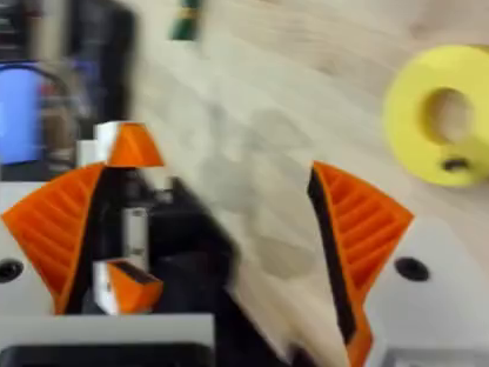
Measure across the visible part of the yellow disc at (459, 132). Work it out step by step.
Real span ≈ 8.6 cm
Edge pixels: (459, 46), (459, 186)
Apparent span = 186 - 46 = 140 px
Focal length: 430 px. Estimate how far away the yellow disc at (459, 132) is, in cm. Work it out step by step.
Depth = focal length * real span / apparent span = 430 * 8.6 / 140 = 26.4 cm
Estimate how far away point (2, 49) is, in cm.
349.8
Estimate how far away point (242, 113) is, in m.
0.507
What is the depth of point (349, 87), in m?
0.358
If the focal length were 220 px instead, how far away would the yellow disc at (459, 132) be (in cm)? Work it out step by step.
Depth = focal length * real span / apparent span = 220 * 8.6 / 140 = 13.5 cm
